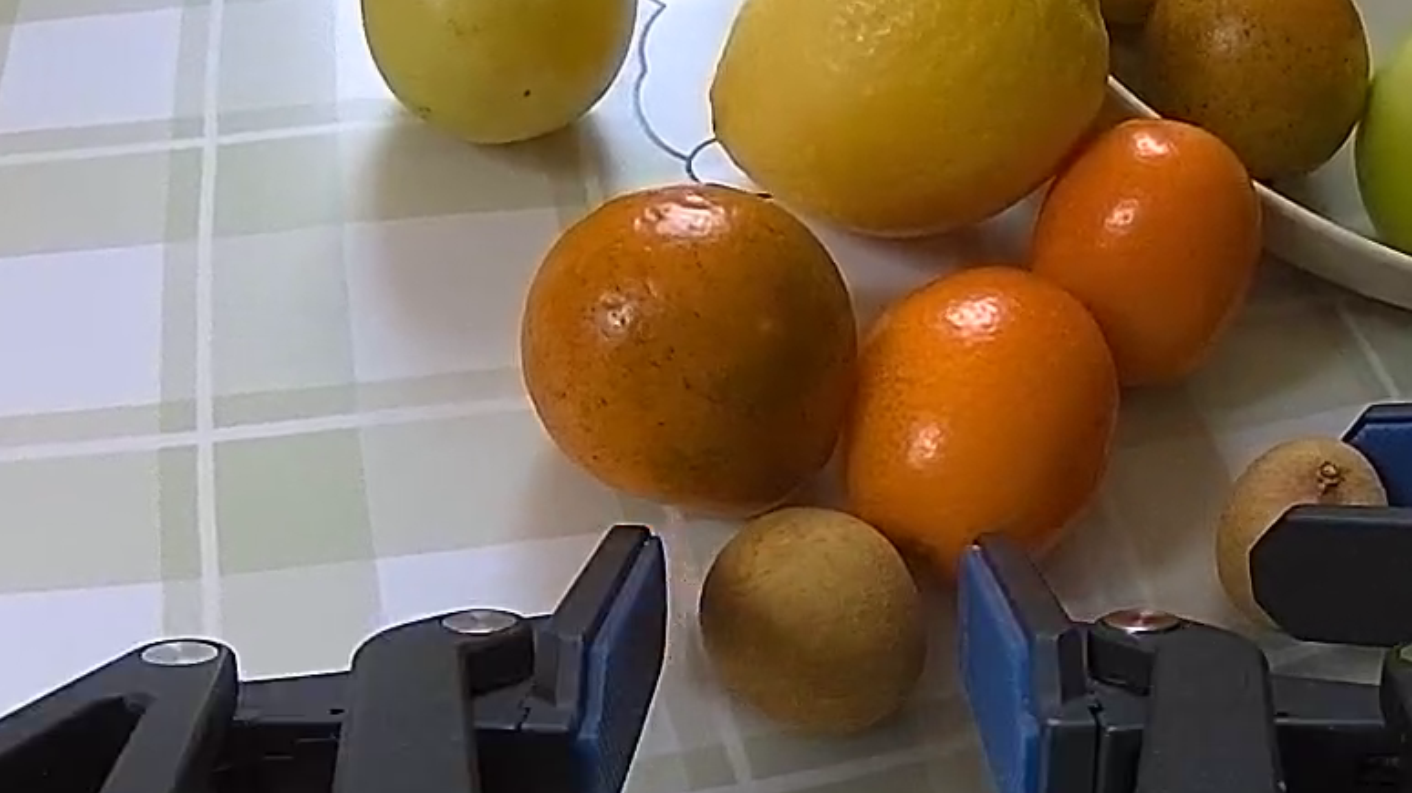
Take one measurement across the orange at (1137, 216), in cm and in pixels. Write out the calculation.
Actual size: about 3.4 cm
Opposite edges: (1084, 148), (1225, 327)
Apparent size = sqrt((1225 - 1084)^2 + (327 - 148)^2) = 228 px
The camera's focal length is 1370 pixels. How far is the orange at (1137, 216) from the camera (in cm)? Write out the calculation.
Distance = focal length * actual size / apparent size = 1370 * 3.4 / 228 = 20.4 cm
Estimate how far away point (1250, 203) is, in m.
0.202
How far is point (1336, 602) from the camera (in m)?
0.155
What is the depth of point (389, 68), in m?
0.208
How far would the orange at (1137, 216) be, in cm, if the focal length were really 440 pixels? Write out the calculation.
Distance = focal length * actual size / apparent size = 440 * 3.4 / 228 = 6.6 cm
